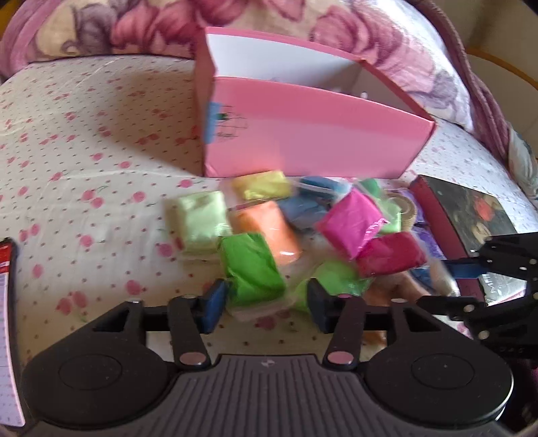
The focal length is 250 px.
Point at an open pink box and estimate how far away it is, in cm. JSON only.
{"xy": [302, 141], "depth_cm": 23.2}
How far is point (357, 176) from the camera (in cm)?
30.1
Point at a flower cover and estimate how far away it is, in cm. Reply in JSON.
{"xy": [471, 215], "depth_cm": 27.7}
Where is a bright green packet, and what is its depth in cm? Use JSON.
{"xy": [252, 265], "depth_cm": 16.4}
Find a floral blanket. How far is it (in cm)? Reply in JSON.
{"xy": [167, 24], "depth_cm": 36.2}
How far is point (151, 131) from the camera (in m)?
0.265
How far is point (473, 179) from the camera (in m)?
0.436
